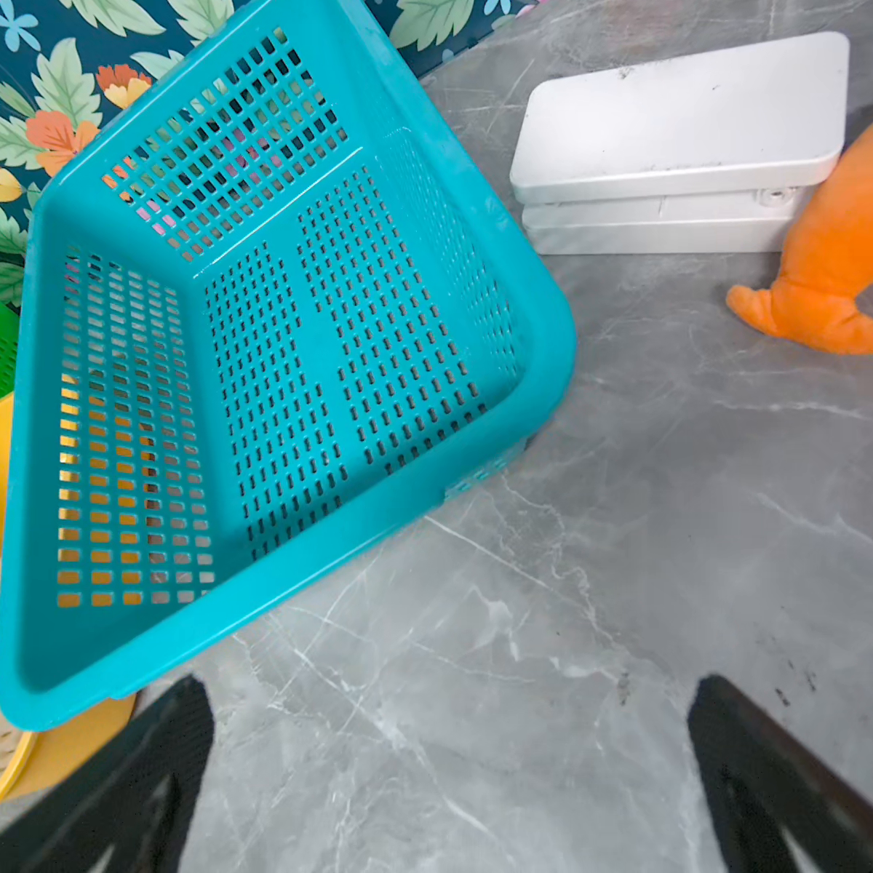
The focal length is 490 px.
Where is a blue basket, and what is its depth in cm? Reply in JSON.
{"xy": [546, 356], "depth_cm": 15.6}
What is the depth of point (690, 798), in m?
0.185
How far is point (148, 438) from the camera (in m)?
0.305
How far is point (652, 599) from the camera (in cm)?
21.2
